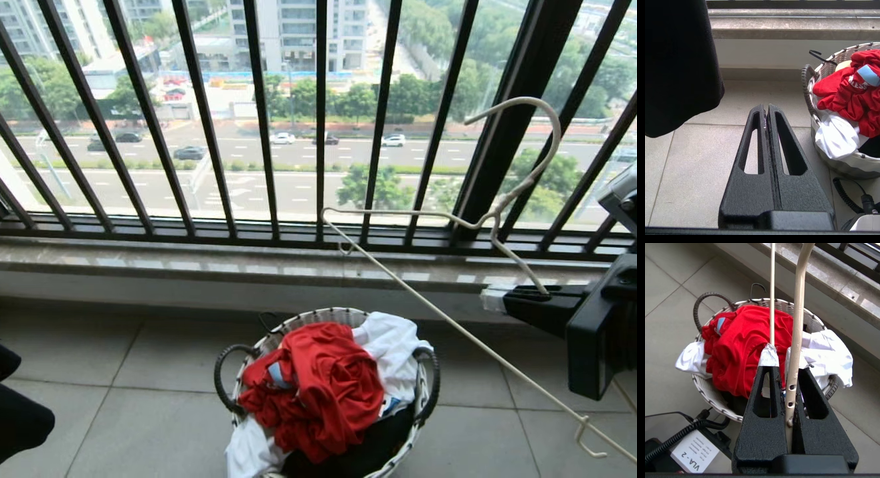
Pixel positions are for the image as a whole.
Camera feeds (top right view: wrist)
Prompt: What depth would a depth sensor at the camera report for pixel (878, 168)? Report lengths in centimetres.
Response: About 48.7 centimeters.

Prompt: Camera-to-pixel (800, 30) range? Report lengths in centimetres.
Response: About 74.5 centimeters.

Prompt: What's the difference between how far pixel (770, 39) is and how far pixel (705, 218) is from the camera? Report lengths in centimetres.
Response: About 11.6 centimeters.

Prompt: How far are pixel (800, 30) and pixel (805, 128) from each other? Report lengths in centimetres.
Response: About 36.4 centimeters.

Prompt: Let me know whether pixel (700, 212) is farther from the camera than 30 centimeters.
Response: Yep.

